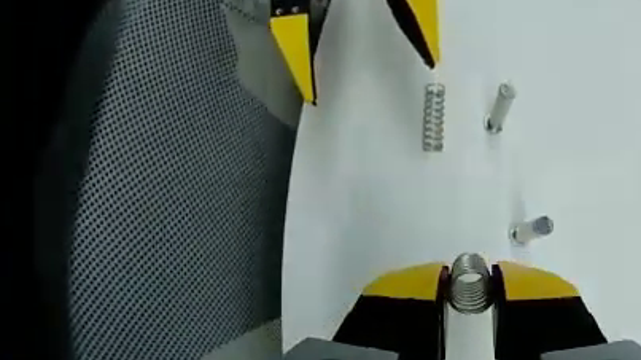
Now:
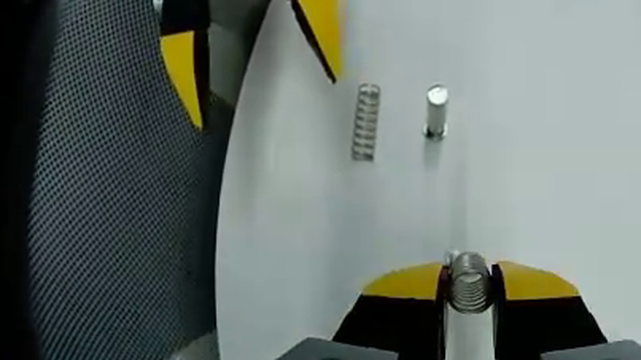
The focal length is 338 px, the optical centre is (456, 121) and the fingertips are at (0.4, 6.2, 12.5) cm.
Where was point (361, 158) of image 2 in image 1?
[432, 149]
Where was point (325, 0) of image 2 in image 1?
out of view
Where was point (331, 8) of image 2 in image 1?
[432, 4]
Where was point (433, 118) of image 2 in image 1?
[494, 113]
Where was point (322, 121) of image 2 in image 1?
[392, 117]
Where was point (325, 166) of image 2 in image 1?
[398, 157]
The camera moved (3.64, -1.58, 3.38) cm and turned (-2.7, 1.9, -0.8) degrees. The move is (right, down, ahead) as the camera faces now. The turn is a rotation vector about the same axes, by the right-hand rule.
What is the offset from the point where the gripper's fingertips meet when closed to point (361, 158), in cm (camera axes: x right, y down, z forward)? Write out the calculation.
Same point in image 1: (432, 149)
Lens distortion: small
With the camera's turn undone = (432, 149) rotated by (2.7, -1.9, 0.8) degrees = (421, 133)
Shift in x = 421 - 361 = 60 px
Pixels from centre = 421 - 456 = -35 px
Depth = (focal length * move right - pixels from centre * move ahead) / shift = (338 * 3.64 - (-35) * 3.38) / 60 = (1230.32 - (-118.3)) / 60 = 1348.62 / 60 = 22.5 cm
Right of the camera ≈ -6.5 cm
Down from the camera ≈ 2.6 cm
Offset = (right, down, depth) - fingertips = (-6.5, 2.6, 22.5) - (0.4, 6.2, 12.5) = (-6.9, -3.6, 10.0) cm
Between the fingers? no
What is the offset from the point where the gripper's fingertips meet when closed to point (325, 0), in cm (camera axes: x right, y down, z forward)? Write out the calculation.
Same point in image 1: out of view, so can't triangulate
Estimated depth ≈ 15.0 cm
Right of the camera ≈ -6.5 cm
Down from the camera ≈ -6.0 cm
Offset = (right, down, depth) - fingertips = (-6.5, -6.0, 15.0) - (0.4, 6.2, 12.5) = (-6.9, -12.2, 2.5) cm
Between the fingers? no
